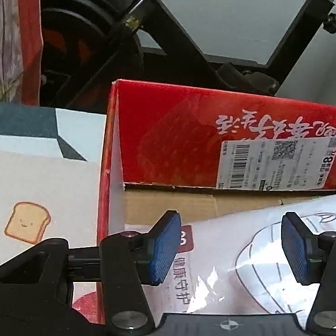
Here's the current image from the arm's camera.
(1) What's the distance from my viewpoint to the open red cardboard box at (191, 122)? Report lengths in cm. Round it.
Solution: 30 centimetres
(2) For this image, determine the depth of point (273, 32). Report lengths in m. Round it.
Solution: 1.03 metres
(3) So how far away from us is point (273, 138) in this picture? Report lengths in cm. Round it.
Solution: 32 centimetres
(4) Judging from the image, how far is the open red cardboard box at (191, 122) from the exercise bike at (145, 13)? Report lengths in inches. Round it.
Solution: 22 inches
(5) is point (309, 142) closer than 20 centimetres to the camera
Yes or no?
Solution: no
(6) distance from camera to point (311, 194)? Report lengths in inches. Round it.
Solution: 15 inches
